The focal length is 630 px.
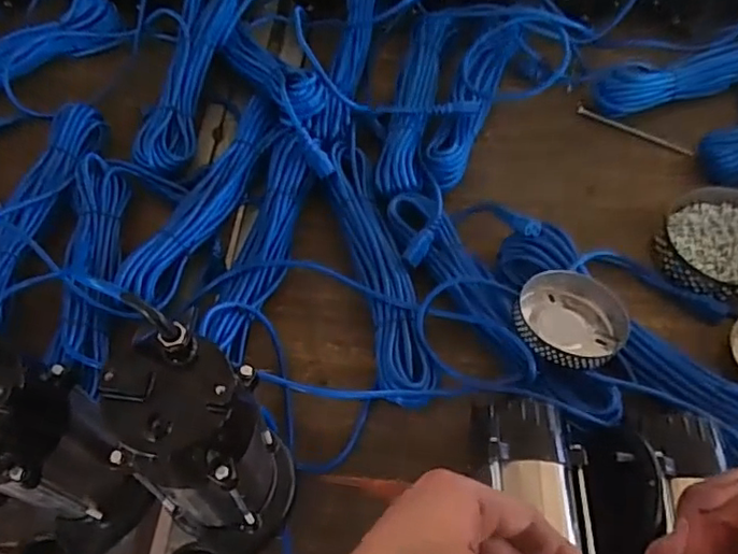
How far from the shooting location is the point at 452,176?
80.6cm

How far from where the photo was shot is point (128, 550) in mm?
564

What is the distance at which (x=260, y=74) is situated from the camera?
853 millimetres

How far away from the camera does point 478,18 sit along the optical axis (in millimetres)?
977

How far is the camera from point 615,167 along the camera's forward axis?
2.816 ft

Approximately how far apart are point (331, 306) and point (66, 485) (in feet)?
1.176

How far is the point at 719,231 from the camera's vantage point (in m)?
0.788

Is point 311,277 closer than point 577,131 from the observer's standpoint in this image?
Yes

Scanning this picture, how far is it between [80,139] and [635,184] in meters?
0.727

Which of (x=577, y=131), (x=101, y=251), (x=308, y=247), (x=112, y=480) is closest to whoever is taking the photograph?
(x=112, y=480)

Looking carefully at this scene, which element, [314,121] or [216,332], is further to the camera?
[314,121]

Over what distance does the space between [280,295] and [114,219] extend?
0.769 ft

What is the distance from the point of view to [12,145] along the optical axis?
2.919ft

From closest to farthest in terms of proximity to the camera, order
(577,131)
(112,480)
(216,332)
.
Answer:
(112,480) < (216,332) < (577,131)

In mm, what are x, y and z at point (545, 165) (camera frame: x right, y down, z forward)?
(235, -148, 885)

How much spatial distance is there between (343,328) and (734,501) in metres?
0.570

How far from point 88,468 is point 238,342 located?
0.206 metres

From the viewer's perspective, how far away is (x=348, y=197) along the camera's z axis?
0.770m

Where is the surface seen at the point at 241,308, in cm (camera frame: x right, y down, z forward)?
(-14.0, 3.5, 67.7)

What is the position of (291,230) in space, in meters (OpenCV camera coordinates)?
(-0.097, -0.056, 0.776)

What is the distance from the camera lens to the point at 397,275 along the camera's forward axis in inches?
27.99

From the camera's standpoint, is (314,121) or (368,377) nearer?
(368,377)

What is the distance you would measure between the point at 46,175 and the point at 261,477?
0.522 meters
